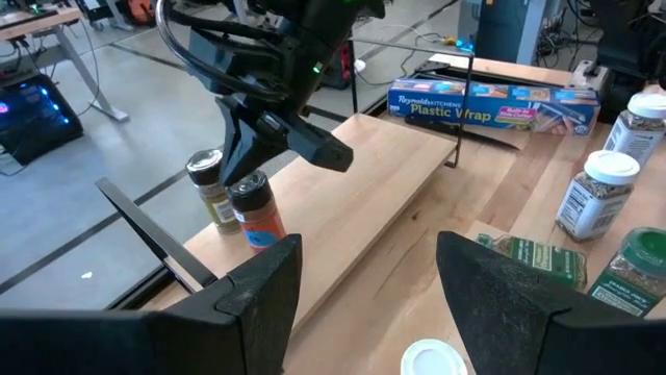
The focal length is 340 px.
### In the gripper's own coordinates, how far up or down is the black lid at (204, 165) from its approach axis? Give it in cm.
Go 4.6 cm down.

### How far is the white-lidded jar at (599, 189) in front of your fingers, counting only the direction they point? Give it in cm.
Still 24.4 cm.

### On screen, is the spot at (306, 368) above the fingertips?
No.

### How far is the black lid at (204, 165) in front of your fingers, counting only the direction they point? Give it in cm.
Still 26.3 cm.

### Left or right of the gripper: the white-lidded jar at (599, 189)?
It's right for the white-lidded jar at (599, 189).

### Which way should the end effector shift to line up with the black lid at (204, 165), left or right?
From what I can see, left.

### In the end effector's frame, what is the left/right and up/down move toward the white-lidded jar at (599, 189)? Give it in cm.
Move 27.5 cm right and 6.6 cm down.

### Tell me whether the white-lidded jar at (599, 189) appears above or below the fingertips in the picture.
The white-lidded jar at (599, 189) appears above the fingertips in the picture.

